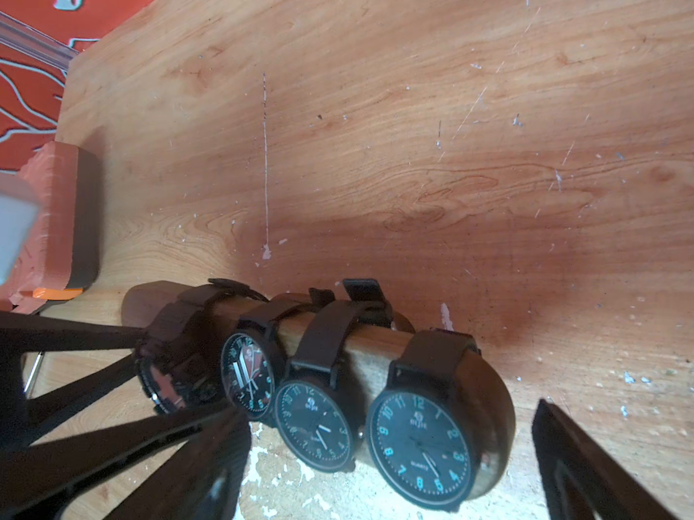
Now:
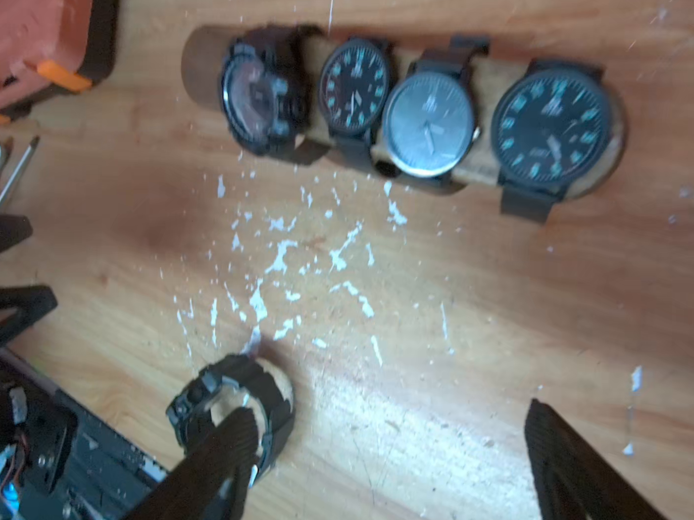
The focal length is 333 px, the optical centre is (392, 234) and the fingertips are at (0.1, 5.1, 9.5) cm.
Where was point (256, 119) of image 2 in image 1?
[174, 396]
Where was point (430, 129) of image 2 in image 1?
[318, 426]
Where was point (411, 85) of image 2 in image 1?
[289, 387]
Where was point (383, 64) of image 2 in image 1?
[266, 354]
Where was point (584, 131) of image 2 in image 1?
[453, 451]
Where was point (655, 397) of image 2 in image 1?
out of view
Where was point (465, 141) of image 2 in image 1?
[349, 442]
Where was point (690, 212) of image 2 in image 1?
[640, 401]
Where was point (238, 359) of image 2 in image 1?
out of view
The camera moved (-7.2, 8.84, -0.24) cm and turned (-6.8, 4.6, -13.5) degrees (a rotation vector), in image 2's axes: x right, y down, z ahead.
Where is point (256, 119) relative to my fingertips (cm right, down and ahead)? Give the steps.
Match in image 1: (174, 396)
Lens distortion: small, but non-square pixels can throw off triangulation
Depth ≈ 17.5 cm
Right of the camera ≈ -7.2 cm
Down from the camera ≈ -5.6 cm
From the fingertips = (right, down, depth) - fingertips = (-7.2, -5.6, 17.5) - (0.1, 5.1, 9.5) = (-7.3, -10.7, 8.0) cm
Is that point where the fingertips would close? no
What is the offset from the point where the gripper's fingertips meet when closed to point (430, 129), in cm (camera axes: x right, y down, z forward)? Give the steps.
Match in image 1: (318, 426)
Lens distortion: small, but non-square pixels can throw off triangulation
Depth ≈ 14.2 cm
Right of the camera ≈ 1.6 cm
Down from the camera ≈ -4.2 cm
From the fingertips = (right, down, depth) - fingertips = (1.6, -4.2, 14.2) - (0.1, 5.1, 9.5) = (1.5, -9.3, 4.7) cm
Is that point where the fingertips would close? no
